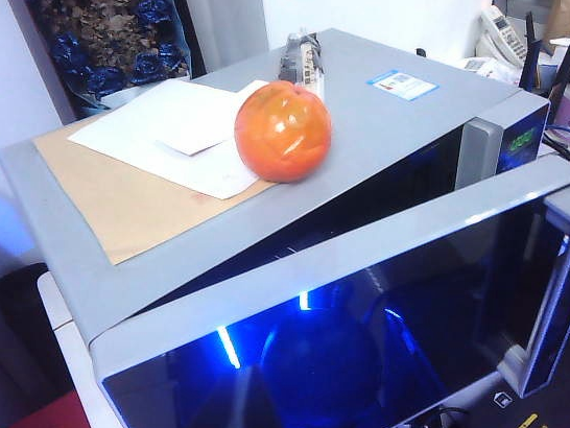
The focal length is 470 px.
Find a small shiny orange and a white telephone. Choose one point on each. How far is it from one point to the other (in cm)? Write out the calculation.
Small shiny orange: at (282, 124), depth ≈ 34.3 cm
White telephone: at (500, 43), depth ≈ 103.6 cm
Difference in the image plane ≈ 53.2 cm
Depth difference = 103.6 - 34.3 = 69.3 cm
Straight-line distance = sqrt(difference in the image plane^2 + depth difference^2) = sqrt(53.2^2 + 69.3^2) = 87.4 cm
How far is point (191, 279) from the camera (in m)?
0.31
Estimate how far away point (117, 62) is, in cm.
67.7
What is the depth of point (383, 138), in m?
0.43
